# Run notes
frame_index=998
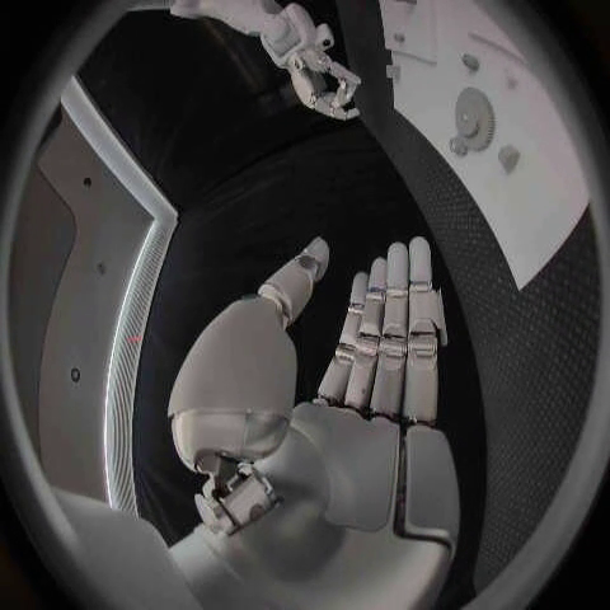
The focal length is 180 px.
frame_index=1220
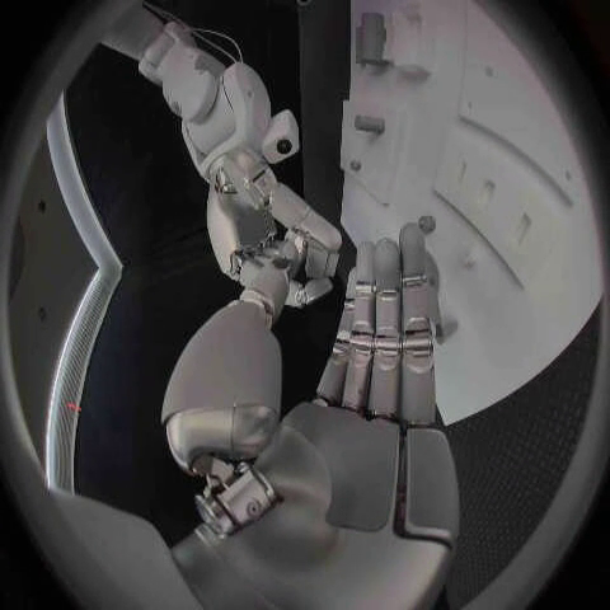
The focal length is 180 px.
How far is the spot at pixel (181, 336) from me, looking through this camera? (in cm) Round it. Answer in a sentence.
The depth of the spot at pixel (181, 336) is 85 centimetres.

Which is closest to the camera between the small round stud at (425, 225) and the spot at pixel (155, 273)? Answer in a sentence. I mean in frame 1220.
Between the small round stud at (425, 225) and the spot at pixel (155, 273), the one closer to the camera is the small round stud at (425, 225).

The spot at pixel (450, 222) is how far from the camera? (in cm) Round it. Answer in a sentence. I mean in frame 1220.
The spot at pixel (450, 222) is at a depth of 12 centimetres.

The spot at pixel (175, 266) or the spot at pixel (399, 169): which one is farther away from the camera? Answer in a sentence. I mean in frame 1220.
Between the spot at pixel (175, 266) and the spot at pixel (399, 169), the object deeper in the scene is the spot at pixel (175, 266).

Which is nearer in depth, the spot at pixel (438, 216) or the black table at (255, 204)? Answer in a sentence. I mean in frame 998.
Depth-wise, of the spot at pixel (438, 216) and the black table at (255, 204), the nearer is the spot at pixel (438, 216).

